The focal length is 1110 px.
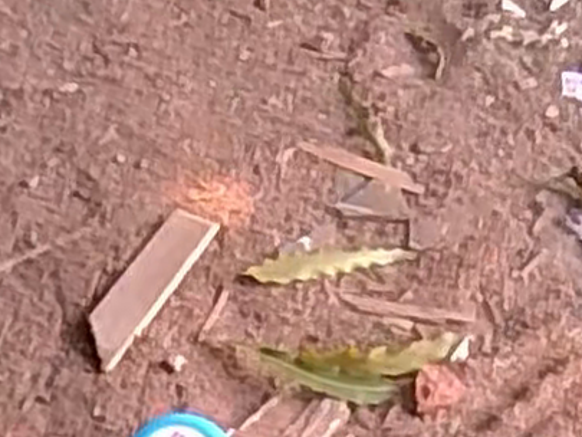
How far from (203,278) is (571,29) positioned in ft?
1.42

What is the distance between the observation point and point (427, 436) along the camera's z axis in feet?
2.28

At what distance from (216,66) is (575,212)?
0.33 m

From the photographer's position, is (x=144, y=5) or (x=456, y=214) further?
(x=144, y=5)

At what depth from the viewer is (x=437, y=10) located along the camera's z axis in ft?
3.31

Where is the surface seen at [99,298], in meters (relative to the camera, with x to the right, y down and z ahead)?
(-0.128, 0.054, 0.771)

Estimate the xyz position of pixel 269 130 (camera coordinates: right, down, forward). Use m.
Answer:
(-0.017, -0.071, 0.896)

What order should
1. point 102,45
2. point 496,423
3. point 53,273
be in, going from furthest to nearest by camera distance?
point 102,45 → point 53,273 → point 496,423

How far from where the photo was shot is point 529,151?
2.890ft

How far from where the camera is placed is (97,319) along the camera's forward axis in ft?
2.48

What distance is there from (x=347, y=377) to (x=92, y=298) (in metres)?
0.19

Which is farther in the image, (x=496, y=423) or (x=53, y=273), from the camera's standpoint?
(x=53, y=273)

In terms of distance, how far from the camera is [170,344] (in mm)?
744

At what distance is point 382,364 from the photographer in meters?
0.72

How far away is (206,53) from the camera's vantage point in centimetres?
96.0

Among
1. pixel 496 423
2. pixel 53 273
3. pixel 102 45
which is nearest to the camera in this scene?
pixel 496 423

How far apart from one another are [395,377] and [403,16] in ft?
1.35

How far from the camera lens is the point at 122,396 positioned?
2.344 ft

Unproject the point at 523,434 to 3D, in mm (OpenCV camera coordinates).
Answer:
(147, 137, 689)

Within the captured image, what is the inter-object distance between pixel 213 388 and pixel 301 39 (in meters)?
0.37

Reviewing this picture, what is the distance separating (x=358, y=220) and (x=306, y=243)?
0.05 metres

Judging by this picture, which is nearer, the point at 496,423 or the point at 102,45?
the point at 496,423

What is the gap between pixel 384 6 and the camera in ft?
3.34
